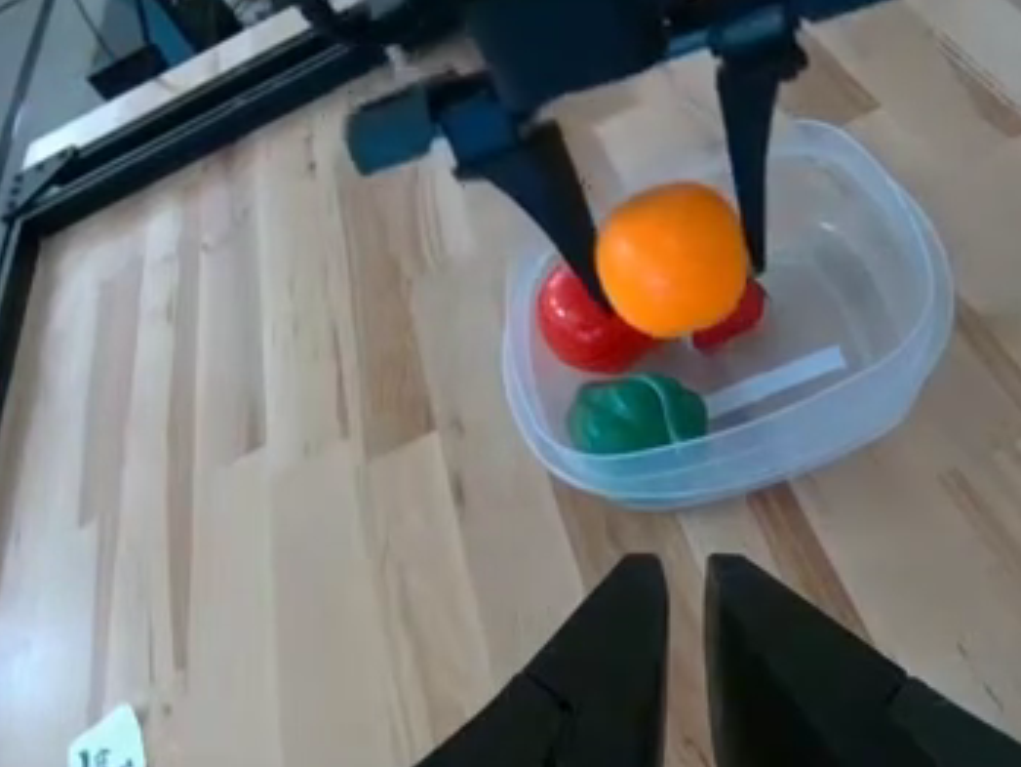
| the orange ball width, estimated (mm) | 50 |
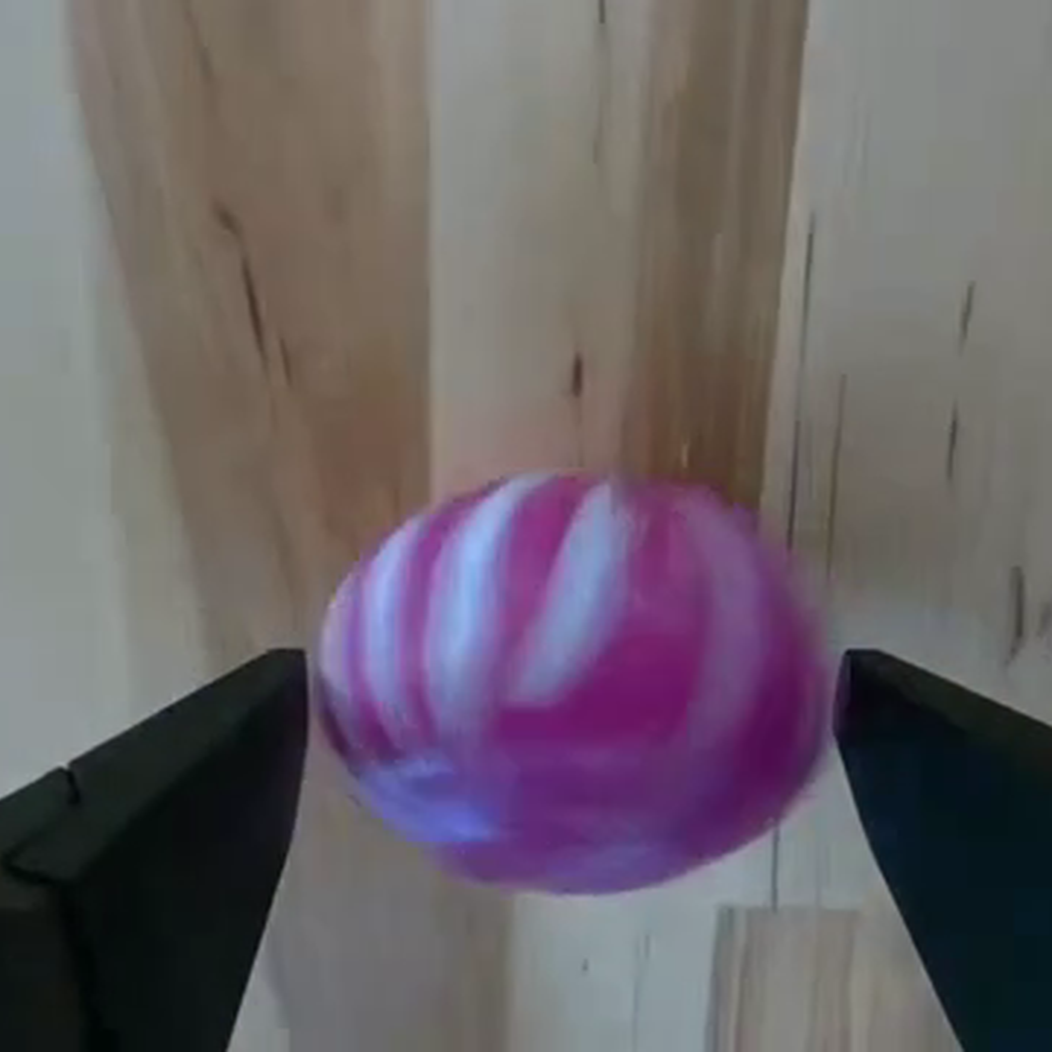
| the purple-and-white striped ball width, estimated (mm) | 49 |
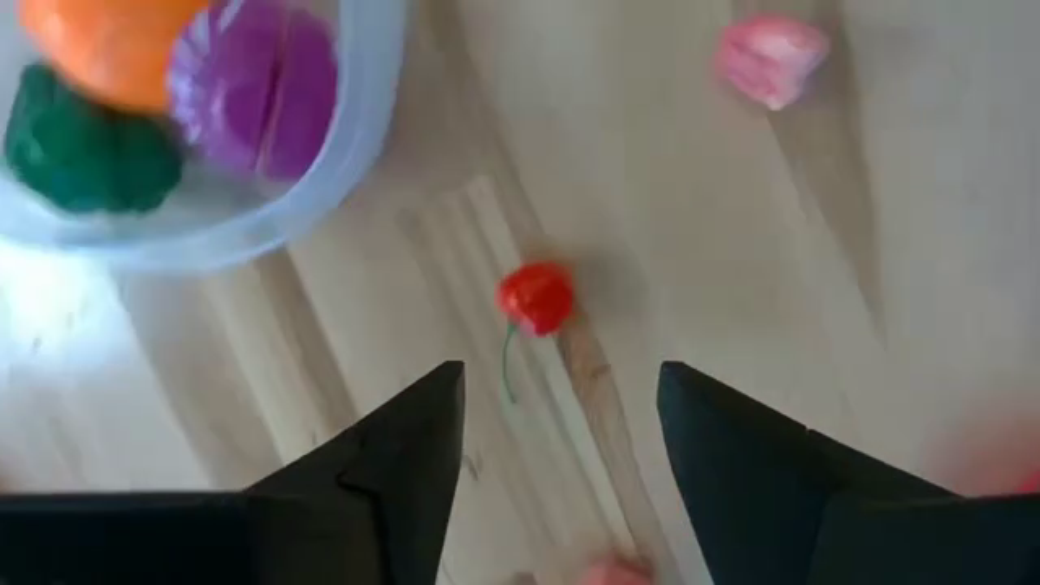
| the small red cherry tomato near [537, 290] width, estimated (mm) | 25 |
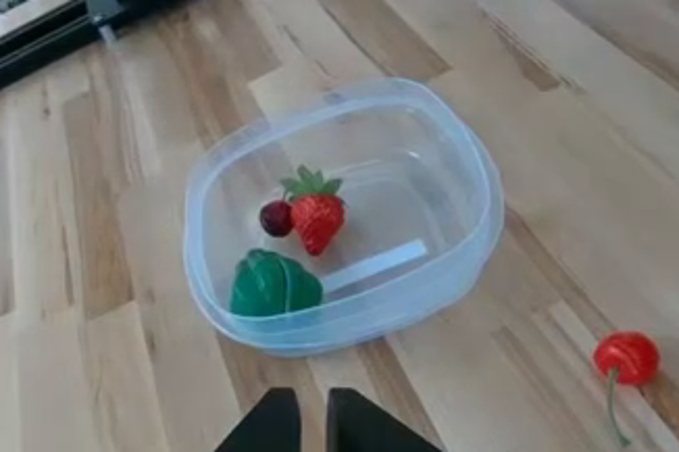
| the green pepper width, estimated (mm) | 45 |
